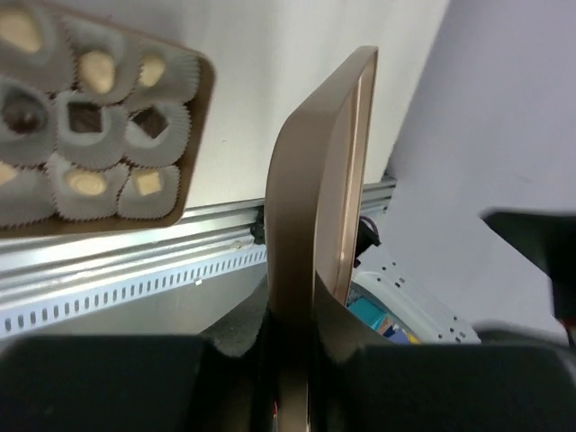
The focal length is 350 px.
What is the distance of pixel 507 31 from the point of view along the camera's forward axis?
608mm

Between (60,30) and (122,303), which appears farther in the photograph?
(122,303)

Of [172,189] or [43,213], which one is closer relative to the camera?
[43,213]

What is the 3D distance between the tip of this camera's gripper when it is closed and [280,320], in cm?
6.4

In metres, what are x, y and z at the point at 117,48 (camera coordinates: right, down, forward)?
(-0.151, -0.146, 0.299)

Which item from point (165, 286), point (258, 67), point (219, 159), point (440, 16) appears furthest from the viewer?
point (440, 16)

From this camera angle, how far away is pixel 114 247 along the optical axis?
0.421m

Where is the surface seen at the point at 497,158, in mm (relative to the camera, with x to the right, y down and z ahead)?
(383, -112, 657)

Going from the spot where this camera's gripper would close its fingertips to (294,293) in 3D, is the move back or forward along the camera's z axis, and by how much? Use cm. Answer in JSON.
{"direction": "back", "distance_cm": 6.2}

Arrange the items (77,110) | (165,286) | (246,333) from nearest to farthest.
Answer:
(246,333)
(77,110)
(165,286)

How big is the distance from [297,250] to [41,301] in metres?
0.425

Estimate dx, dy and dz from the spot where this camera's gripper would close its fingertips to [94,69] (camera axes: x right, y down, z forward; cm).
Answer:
(-16.7, -14.4, 14.5)

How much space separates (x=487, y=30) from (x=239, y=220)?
21.99 inches

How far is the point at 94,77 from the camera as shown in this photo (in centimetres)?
29.8

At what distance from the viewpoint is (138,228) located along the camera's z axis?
37.0 centimetres

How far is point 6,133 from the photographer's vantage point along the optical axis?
0.288 meters

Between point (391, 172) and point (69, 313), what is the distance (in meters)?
0.682

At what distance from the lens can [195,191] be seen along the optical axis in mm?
460

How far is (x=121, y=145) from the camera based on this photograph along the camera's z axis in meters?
0.341

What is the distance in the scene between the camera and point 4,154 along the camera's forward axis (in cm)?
28.5

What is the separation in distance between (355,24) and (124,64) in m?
0.336

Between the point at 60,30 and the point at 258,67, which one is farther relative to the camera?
the point at 258,67

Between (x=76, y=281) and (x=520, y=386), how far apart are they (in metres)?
0.468

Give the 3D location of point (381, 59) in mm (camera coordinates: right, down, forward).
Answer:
(144, -261, 576)

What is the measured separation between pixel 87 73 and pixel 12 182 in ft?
0.391

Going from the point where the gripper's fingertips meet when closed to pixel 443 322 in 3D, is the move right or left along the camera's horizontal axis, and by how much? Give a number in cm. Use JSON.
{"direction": "right", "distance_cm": 20.6}

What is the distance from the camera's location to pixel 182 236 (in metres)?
0.482
